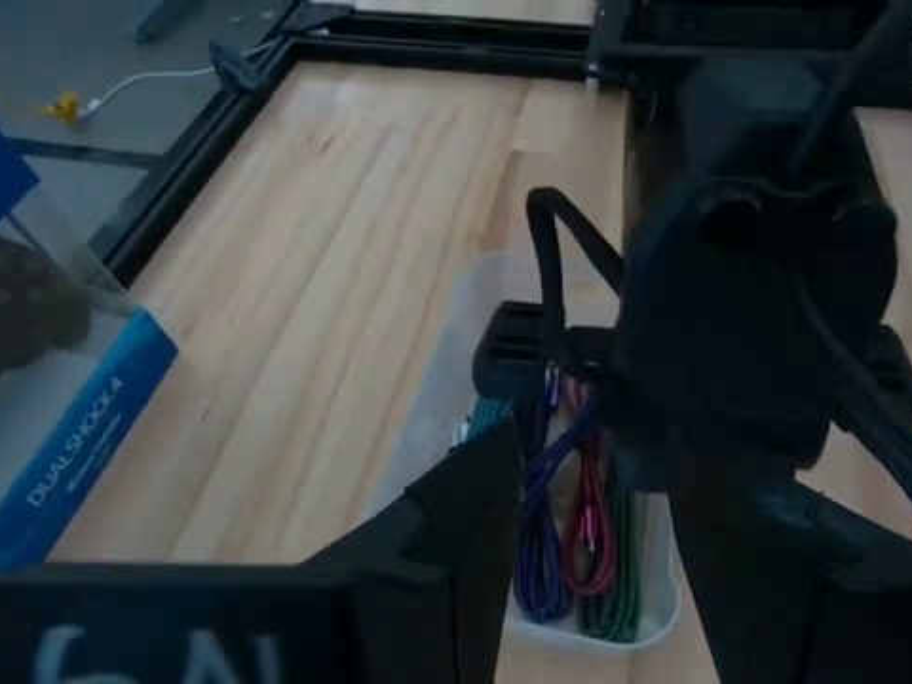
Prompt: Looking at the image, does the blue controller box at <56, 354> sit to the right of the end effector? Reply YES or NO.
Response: NO

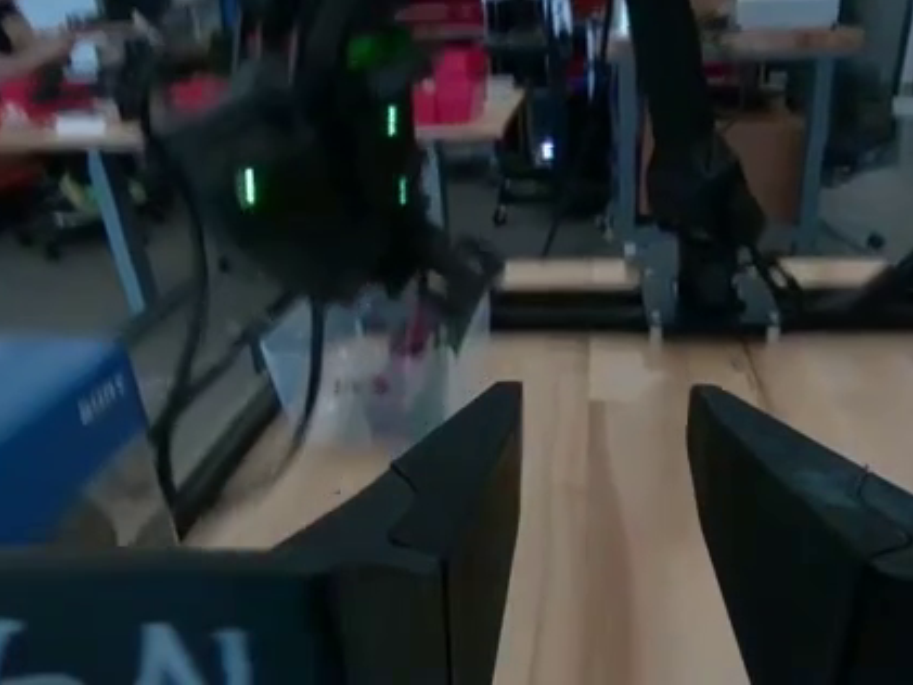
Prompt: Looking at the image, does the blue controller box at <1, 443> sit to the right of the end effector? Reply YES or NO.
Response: NO

